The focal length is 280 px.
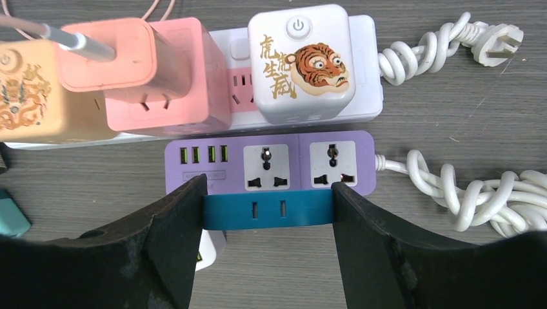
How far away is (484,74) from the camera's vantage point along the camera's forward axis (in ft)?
0.760

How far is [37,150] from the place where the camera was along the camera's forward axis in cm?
24.9

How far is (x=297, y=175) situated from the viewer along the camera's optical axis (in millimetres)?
207

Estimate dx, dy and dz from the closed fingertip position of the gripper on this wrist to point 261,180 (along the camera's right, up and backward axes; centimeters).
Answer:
(-0.7, -0.2, -5.9)

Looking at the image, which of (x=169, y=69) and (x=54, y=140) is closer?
(x=169, y=69)

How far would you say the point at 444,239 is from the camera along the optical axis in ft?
0.242

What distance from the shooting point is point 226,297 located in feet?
0.778

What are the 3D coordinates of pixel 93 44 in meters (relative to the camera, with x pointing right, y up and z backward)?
(-0.066, 0.040, -0.100)

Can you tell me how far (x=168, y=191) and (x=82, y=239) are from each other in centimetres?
14.2

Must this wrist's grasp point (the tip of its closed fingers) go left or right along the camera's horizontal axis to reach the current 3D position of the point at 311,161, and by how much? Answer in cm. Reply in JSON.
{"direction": "right", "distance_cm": 3.0}

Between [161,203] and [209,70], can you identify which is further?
[209,70]

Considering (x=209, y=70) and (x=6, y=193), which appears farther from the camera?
(x=6, y=193)

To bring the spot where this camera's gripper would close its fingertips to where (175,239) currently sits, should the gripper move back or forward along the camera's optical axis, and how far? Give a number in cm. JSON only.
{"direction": "back", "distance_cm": 4.8}

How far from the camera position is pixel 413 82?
9.22 inches

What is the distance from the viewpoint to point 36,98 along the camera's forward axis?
157 mm

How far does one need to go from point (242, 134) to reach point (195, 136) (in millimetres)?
37

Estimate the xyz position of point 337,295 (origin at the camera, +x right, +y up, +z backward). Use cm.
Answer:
(5.3, -11.8, -23.3)

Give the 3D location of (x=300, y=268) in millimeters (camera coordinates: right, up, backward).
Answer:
(22, -96, -235)

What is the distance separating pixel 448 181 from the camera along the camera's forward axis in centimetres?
19.8

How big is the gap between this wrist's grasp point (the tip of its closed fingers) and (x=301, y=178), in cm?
6.2

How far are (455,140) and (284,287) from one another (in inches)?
7.47

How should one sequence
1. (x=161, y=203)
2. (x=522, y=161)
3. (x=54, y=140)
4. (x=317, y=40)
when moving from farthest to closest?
(x=522, y=161) → (x=54, y=140) → (x=317, y=40) → (x=161, y=203)

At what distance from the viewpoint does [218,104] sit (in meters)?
0.174

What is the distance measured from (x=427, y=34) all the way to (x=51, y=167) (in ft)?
1.095

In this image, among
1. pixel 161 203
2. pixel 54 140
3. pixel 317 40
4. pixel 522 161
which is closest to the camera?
pixel 161 203

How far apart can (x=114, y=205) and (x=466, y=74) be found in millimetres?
322
